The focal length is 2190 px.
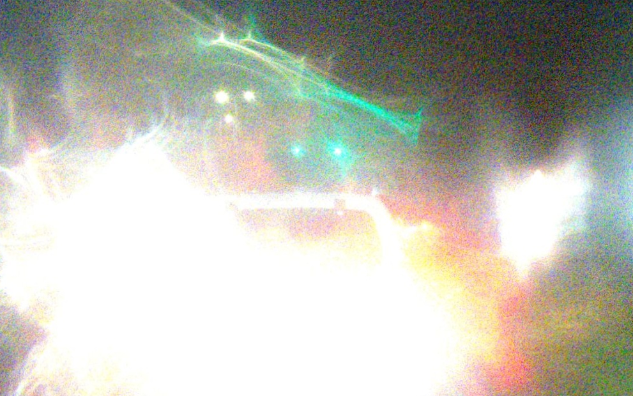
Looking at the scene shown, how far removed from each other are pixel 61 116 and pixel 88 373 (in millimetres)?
1609

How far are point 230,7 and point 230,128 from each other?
761 millimetres

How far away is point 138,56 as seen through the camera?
13819mm

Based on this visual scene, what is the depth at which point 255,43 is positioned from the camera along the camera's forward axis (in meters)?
13.7

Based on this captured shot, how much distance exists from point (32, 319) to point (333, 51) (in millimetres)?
2524

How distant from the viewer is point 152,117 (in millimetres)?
13820

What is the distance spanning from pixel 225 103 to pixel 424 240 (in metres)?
1.52

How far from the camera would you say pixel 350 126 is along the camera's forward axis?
13.9 meters

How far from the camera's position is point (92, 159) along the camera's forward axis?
45.0 ft

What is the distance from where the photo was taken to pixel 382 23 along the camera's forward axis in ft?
45.0

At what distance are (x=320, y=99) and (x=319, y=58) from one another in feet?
0.83

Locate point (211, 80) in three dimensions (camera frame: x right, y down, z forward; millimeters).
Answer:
(-657, -736, 13770)

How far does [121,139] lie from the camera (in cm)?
1383

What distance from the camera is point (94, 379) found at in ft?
44.8

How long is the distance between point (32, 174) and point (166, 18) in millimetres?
1290

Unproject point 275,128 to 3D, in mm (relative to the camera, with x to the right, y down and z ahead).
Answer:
(-259, -434, 13844)

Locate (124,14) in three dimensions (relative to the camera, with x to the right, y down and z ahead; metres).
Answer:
(-1.20, -1.14, 13.70)

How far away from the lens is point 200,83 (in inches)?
544
